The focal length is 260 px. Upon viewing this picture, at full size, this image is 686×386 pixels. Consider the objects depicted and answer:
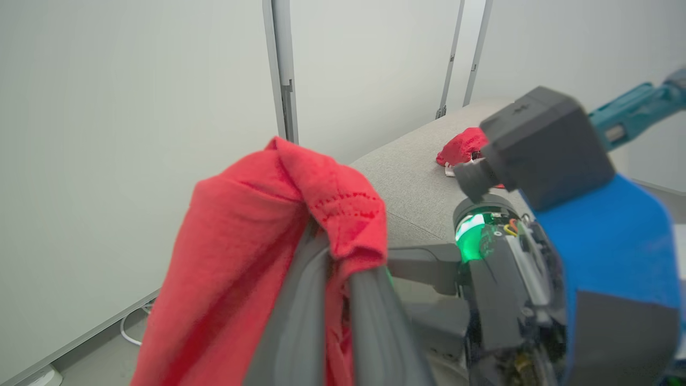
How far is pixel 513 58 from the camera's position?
1153mm

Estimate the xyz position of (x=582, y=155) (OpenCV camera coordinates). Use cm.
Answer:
(7.1, -0.9, 7.5)

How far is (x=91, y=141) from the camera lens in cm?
44.8

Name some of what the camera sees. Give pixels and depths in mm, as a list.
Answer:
- seat (413,187): 509 mm

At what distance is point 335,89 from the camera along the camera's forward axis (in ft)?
2.816

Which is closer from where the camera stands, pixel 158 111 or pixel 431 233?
pixel 431 233

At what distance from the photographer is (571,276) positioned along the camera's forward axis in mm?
70

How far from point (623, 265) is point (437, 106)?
1564mm

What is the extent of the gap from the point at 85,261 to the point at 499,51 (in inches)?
63.81

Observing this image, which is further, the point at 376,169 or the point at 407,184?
the point at 376,169

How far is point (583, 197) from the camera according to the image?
79 mm

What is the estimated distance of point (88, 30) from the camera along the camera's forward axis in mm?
392

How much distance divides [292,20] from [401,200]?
0.533 meters

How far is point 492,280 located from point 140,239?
702 millimetres

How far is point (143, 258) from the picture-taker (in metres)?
0.596

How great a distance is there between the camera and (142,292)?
62.2cm

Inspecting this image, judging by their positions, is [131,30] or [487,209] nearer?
[487,209]

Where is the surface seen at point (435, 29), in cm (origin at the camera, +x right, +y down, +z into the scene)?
(41.2, -69.7, 114.7)
